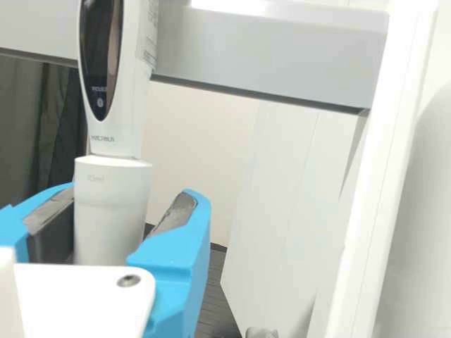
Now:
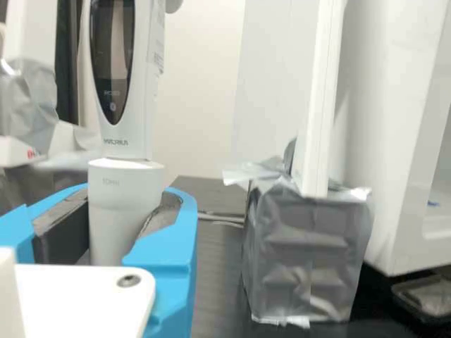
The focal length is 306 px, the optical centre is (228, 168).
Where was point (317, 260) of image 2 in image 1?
out of view
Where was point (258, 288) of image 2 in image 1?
out of view
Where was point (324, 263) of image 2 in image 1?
out of view
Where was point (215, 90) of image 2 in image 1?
[233, 127]
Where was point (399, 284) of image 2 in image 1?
out of view
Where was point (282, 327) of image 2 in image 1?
out of view
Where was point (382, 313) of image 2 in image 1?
out of view
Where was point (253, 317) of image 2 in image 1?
out of view
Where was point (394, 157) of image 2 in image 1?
out of view
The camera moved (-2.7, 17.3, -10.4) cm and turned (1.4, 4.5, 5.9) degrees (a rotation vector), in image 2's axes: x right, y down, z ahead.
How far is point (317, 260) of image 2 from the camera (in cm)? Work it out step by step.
Same point in image 1: out of view, so can't triangulate
Estimated depth ≈ 26.7 cm
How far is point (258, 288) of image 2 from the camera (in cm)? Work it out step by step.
Same point in image 1: out of view, so can't triangulate
Estimated depth ≈ 27.0 cm
